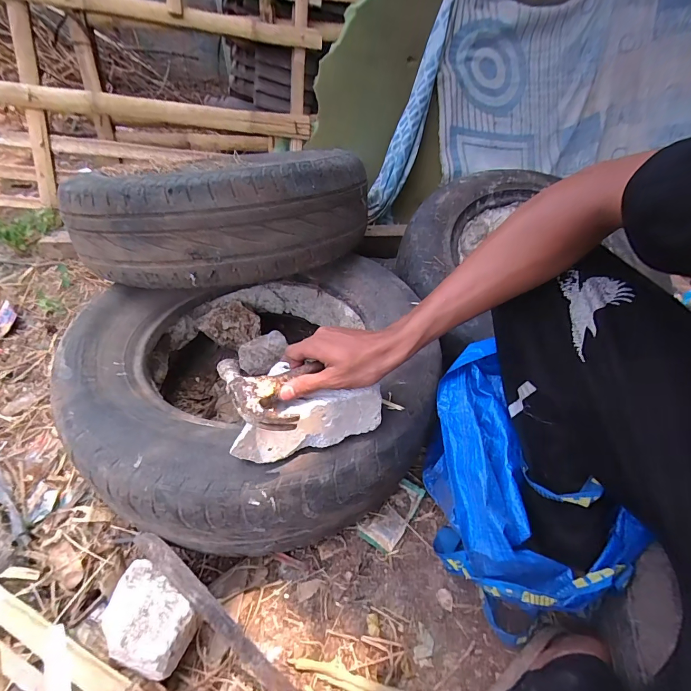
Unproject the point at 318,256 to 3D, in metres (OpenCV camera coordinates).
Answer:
(-0.049, -0.160, 0.665)

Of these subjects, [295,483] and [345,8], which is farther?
[345,8]

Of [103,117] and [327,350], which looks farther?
[103,117]

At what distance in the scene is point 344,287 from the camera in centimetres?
74.8

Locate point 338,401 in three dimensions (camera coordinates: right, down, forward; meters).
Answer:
(-0.007, 0.064, 0.420)

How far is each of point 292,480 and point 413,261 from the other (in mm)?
522

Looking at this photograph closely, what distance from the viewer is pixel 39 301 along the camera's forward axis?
0.92 m

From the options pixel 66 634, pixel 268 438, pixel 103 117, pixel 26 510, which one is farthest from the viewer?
pixel 103 117

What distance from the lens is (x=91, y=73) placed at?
97.1cm

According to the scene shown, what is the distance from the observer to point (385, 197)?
1.07 metres

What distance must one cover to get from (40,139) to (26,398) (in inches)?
26.76

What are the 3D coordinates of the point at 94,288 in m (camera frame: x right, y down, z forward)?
(-0.647, -0.148, 0.957)

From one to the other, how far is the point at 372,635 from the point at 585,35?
1488 millimetres

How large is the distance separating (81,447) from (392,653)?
18.81 inches

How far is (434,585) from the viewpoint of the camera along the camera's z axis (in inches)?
21.58

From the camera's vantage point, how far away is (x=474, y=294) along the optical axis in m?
0.38

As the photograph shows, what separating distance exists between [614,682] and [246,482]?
425 mm

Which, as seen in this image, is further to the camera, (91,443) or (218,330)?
(218,330)

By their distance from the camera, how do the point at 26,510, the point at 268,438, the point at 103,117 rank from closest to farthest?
the point at 268,438 < the point at 26,510 < the point at 103,117

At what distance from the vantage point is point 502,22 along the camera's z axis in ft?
3.19

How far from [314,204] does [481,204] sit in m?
0.47

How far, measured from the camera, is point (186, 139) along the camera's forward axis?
109.2cm

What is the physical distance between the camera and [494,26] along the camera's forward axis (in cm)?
98.2
